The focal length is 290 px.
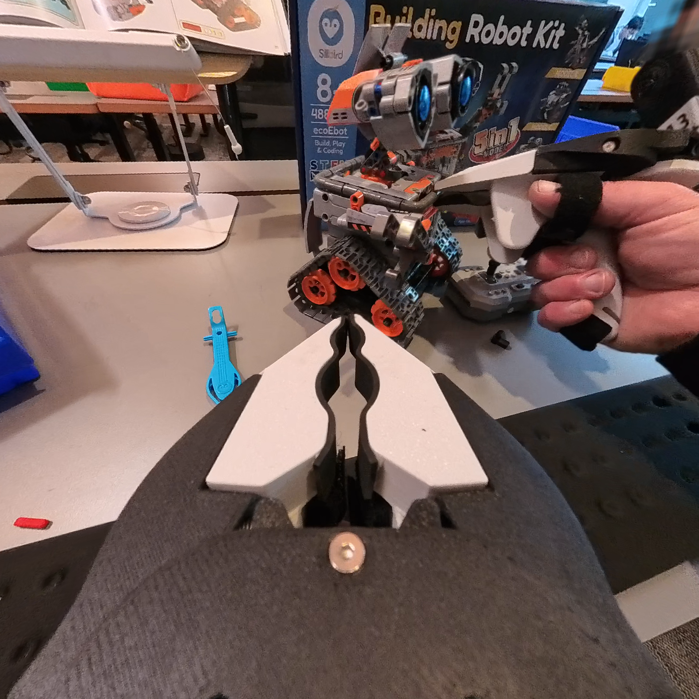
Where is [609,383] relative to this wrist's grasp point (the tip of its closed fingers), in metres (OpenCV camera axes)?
(0.228, 0.045, 0.106)

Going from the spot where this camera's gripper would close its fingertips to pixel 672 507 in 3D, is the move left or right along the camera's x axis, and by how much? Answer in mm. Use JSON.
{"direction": "right", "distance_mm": 186}

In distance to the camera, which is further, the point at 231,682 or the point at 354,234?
the point at 354,234

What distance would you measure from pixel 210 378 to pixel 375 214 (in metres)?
0.172

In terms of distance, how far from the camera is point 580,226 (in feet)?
0.586

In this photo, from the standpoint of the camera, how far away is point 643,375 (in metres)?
0.267

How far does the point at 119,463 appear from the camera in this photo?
0.624 ft

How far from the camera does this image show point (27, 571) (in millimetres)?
139

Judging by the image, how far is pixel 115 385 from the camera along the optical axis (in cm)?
22.8

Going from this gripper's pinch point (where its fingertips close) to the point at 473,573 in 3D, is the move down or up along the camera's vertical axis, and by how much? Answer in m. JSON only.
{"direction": "down", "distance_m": 0.051}

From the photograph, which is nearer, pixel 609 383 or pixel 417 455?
pixel 417 455

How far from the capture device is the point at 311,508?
172 mm

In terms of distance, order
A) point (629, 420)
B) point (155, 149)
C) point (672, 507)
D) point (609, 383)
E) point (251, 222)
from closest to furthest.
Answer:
point (672, 507) < point (629, 420) < point (609, 383) < point (251, 222) < point (155, 149)

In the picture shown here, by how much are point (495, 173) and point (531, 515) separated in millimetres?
213

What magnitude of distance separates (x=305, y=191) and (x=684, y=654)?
463 millimetres

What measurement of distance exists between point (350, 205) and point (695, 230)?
0.194 meters

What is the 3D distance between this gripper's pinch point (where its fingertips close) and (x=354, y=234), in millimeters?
99

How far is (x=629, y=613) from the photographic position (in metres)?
0.154

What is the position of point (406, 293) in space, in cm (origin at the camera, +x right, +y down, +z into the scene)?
(4.6, -4.4, 23.3)

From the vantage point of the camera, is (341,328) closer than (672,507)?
Yes

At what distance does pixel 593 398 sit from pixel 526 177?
0.171 meters

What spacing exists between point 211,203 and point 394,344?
46.0 centimetres

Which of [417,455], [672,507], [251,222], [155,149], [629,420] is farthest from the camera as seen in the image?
[155,149]

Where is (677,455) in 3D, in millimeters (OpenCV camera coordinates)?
(215, 69, 192)

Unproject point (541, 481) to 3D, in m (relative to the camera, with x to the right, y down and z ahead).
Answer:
(0.042, 0.029, 0.064)

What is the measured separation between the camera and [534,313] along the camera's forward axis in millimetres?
320

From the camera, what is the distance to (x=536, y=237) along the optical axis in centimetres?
21.0
